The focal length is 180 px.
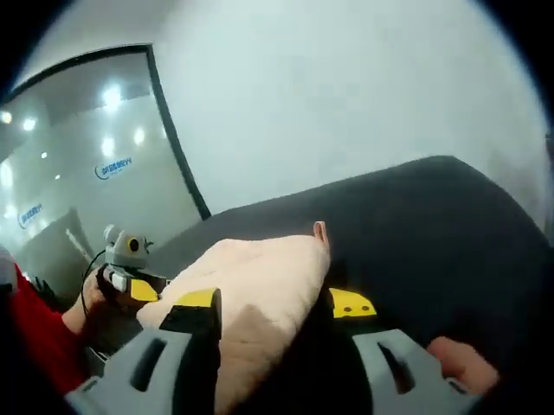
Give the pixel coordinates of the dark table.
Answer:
[433, 233]

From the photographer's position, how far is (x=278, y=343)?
0.08 meters

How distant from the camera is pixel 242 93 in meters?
0.63

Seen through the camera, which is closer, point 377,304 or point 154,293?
point 377,304

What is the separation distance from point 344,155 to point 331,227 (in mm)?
353

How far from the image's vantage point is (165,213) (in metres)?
0.94

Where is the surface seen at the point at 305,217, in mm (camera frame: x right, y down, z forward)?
(64, 23, 391)

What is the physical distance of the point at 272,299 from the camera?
0.358ft

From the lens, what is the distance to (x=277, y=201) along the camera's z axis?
2.199 ft

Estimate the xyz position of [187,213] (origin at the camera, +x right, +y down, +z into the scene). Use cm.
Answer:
(-55.9, 3.9, 105.1)

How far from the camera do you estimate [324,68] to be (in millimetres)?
443

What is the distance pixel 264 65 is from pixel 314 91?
229mm

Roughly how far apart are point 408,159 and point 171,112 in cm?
127.7

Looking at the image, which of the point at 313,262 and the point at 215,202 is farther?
the point at 215,202

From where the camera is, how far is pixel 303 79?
495 mm

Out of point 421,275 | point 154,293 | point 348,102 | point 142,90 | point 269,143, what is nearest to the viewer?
point 421,275

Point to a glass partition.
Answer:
(78, 173)

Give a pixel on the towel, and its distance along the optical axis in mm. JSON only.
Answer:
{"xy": [260, 277], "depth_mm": 133}

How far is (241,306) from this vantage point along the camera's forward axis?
0.359 feet

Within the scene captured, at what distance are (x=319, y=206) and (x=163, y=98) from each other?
1.23 metres
